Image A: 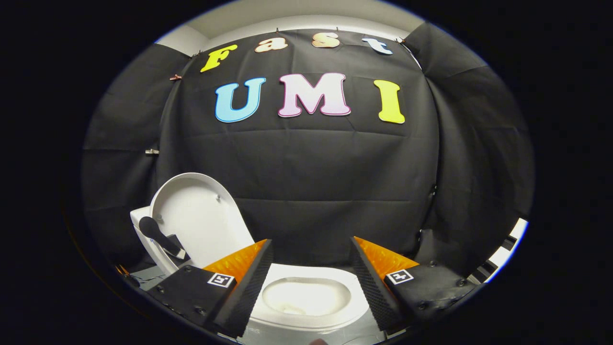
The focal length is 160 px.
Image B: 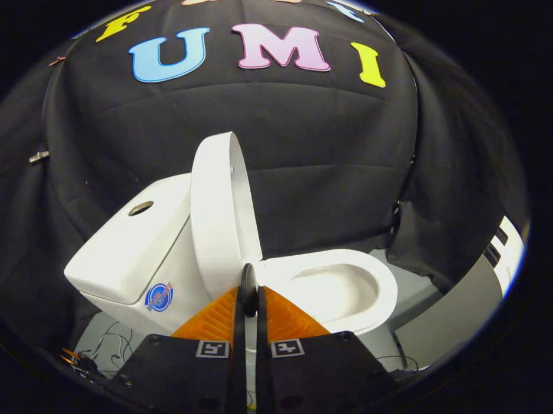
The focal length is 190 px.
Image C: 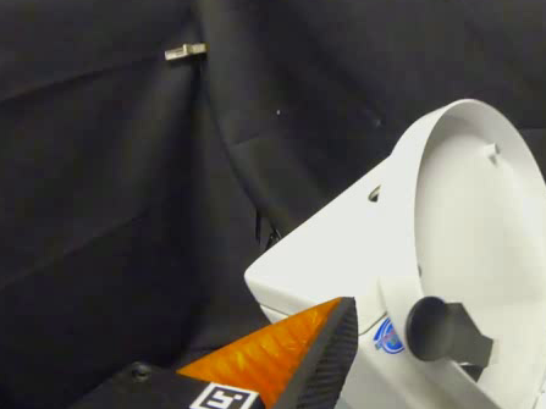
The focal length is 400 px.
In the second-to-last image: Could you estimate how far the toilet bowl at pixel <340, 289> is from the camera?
approx. 20.9 inches

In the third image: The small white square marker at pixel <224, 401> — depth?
approx. 3.6 inches

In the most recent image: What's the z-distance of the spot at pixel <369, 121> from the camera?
approx. 33.0 inches

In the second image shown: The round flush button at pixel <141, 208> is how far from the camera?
approx. 11.1 inches

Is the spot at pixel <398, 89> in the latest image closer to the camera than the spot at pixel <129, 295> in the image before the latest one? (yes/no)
no

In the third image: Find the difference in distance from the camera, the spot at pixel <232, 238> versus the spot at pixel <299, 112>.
approx. 9.7 inches

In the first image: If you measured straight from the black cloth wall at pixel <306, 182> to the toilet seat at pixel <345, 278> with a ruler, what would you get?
approx. 19.5 inches

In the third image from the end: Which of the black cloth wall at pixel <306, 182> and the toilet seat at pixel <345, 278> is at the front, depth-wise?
the toilet seat

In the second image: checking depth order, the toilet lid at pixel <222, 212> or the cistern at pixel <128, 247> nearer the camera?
the toilet lid

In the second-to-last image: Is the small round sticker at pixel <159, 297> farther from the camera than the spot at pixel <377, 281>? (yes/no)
no

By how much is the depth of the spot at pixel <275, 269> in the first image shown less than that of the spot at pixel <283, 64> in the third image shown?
18.9 inches

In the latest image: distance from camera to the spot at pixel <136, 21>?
approx. 34.1 inches

